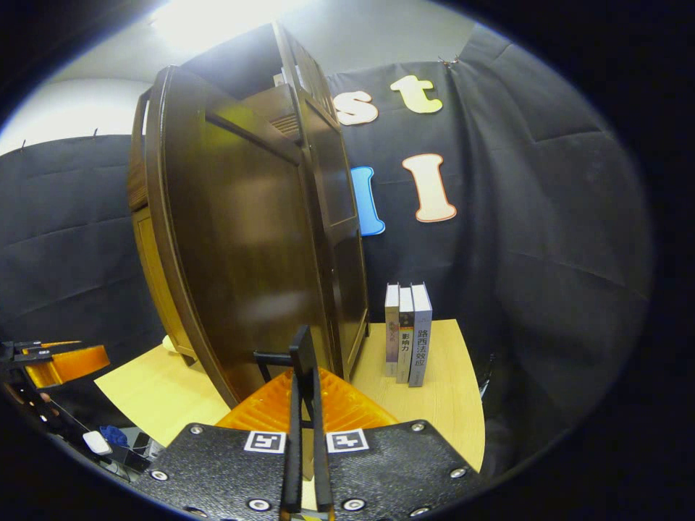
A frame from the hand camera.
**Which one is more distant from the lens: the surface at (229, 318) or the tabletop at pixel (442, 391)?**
tabletop at pixel (442, 391)

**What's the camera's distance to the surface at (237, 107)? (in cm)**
13.7

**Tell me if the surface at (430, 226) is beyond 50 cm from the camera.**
yes

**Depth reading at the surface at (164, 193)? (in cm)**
8.3

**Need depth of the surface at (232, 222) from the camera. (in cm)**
14.3

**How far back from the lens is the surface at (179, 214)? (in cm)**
9.4

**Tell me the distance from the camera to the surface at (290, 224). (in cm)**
25.2

